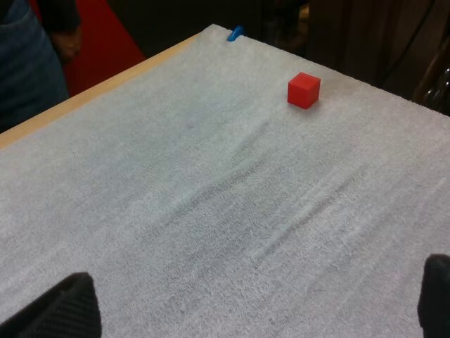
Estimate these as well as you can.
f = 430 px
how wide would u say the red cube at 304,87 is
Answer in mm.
That'd be about 44 millimetres.
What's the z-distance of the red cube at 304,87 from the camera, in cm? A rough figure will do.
That's 56 centimetres.
